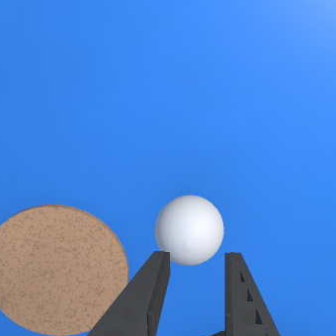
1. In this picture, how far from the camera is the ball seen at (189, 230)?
Its depth is about 21.4 cm.
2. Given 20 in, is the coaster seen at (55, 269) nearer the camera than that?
Yes.
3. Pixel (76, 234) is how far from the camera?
I'd estimate 25.8 cm.
